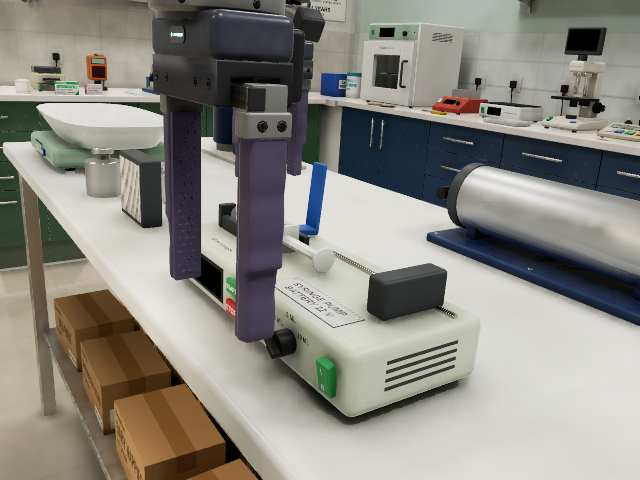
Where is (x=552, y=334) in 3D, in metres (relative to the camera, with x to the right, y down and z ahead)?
(0.262, 0.106, 0.655)

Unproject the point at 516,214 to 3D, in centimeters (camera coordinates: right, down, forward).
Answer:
(28.5, -3.7, 84.5)

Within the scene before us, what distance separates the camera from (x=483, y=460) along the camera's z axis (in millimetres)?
438

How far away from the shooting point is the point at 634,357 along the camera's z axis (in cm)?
61.3

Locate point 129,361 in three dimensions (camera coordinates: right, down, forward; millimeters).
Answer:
(-464, 296, 1417)

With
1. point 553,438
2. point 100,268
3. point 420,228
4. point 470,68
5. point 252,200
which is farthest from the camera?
point 470,68

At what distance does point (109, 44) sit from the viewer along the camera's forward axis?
350.8cm

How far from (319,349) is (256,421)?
0.076 meters

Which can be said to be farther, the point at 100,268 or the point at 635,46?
the point at 635,46

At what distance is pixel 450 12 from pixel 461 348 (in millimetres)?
3549

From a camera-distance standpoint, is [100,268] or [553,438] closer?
[553,438]

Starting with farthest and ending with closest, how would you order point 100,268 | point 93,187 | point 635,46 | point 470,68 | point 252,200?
point 470,68
point 635,46
point 93,187
point 100,268
point 252,200

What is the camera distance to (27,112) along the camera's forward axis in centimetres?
285.1

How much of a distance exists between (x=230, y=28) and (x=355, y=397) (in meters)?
0.307

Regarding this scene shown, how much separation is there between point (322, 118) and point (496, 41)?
3.928 feet

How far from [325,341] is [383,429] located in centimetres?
8.4

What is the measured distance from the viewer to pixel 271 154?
0.829 ft

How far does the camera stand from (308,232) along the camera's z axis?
715 mm

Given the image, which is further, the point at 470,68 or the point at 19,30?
the point at 470,68

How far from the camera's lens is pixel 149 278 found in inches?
29.34

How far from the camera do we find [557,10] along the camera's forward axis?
304.4 centimetres

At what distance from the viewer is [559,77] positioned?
307.9cm

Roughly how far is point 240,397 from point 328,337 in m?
0.098
